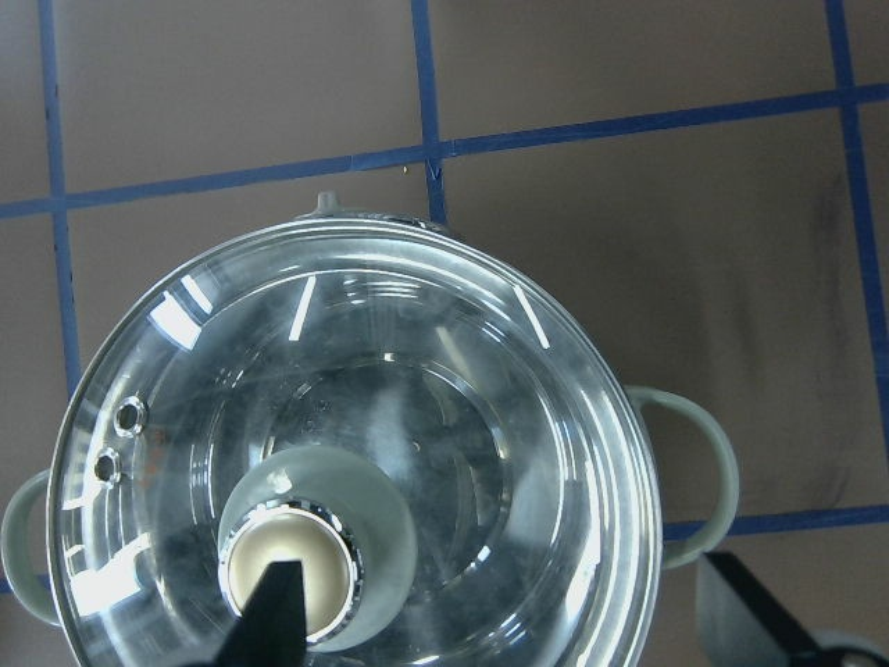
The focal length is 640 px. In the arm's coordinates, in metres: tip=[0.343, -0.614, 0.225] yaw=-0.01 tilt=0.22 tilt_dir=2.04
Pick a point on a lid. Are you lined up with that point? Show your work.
Lid: pixel (356, 357)
Going straight down, the gripper lands at: (506, 482)
Error right in the picture ≈ -0.075 m
Error up in the picture ≈ 0.063 m
Picture right, in the arm's axes = (cos(yaw), sin(yaw)) = (cos(-0.01), sin(-0.01)) = (1.000, -0.010)
Picture up, in the arm's axes = (-sin(yaw), cos(yaw)) = (0.010, 1.000)
Move = error right × picture right + error up × picture up = -0.075 × (1.000, -0.010) + 0.063 × (0.010, 1.000) = (-0.074, 0.064) m
Target = tip + move = (0.343, -0.614) + (-0.074, 0.064) = (0.269, -0.550) m
Length of the move = √((-0.074)² + 0.064²) = 0.098 m
Lined up (within 0.02 m)? 0.098 ≥ 0.02, so no
